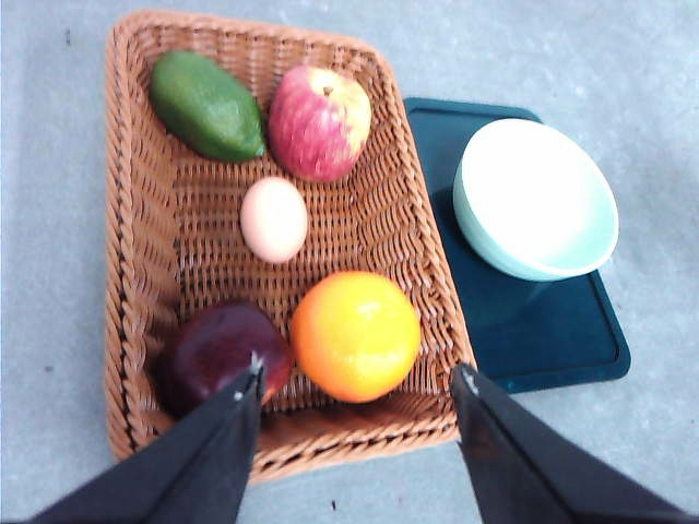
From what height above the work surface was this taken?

323 mm

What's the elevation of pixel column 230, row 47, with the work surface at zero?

54 mm

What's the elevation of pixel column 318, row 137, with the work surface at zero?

70 mm

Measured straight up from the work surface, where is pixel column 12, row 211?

0 mm

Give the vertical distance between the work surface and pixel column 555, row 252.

25 mm

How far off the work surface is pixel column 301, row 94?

81 mm

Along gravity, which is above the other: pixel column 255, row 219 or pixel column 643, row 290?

Pixel column 255, row 219

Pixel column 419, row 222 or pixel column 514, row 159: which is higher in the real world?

Pixel column 419, row 222

